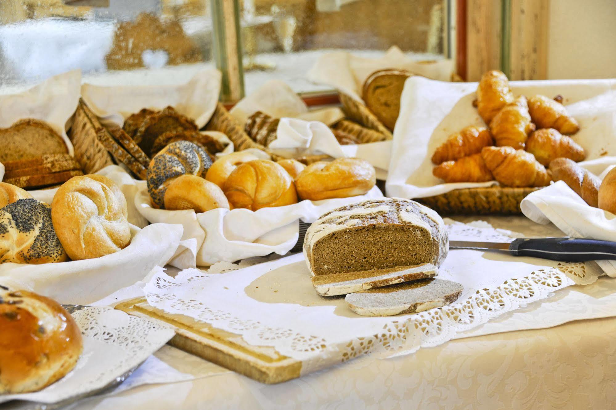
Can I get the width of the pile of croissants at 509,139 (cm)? Looks like 22 centimeters.
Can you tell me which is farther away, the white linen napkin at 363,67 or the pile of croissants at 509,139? The farther one is the white linen napkin.
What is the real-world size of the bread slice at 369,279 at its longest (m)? I make the bread slice at 369,279 about 0.13 meters.
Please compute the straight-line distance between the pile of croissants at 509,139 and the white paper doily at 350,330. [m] Around 0.53 meters, point to point.
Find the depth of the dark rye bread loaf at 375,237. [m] I'd estimate 0.88 meters.
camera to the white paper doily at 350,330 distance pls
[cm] About 78 centimeters.
